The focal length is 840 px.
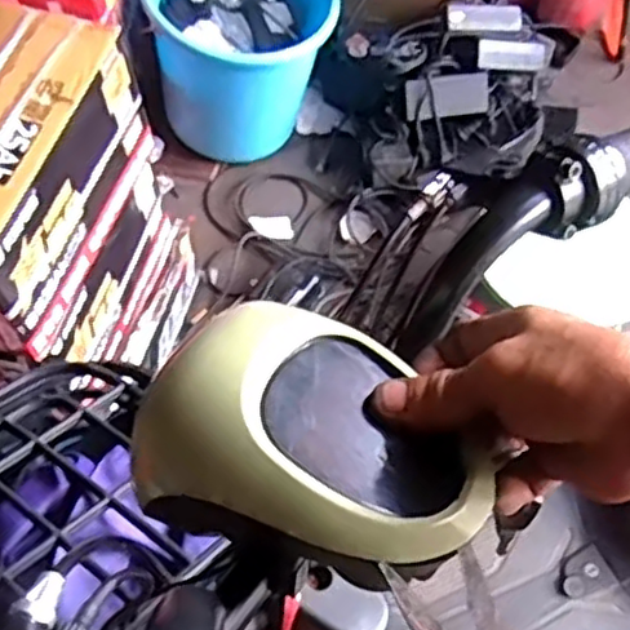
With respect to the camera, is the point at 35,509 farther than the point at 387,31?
No

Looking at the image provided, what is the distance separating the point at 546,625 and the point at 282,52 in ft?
3.323

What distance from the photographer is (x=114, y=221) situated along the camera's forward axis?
1.192 metres

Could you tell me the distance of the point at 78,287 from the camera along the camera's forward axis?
1.128m

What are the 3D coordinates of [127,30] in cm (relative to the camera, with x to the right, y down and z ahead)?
(-32.0, -48.1, 150.2)

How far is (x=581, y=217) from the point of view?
0.435 metres

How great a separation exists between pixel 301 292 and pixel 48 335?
529 millimetres

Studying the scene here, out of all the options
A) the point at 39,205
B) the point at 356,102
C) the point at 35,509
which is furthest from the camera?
the point at 356,102

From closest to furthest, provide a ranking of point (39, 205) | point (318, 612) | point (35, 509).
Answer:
point (318, 612) < point (35, 509) < point (39, 205)

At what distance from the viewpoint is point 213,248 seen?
1.597m

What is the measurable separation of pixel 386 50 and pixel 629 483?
1381 mm

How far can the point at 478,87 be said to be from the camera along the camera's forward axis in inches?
61.53

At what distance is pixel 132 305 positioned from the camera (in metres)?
1.315

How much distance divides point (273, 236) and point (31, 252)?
0.646 metres

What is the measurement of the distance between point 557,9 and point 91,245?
3.947ft

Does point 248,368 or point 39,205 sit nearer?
point 248,368

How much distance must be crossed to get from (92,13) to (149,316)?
48.6 centimetres

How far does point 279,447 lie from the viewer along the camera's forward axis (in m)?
0.327

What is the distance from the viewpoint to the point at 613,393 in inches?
11.58

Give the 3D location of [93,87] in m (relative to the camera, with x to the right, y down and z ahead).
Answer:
(-0.271, -0.276, 1.071)

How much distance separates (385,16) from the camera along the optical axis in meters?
1.569

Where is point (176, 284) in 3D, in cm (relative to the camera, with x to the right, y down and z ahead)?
(-22.8, -4.8, 139.7)
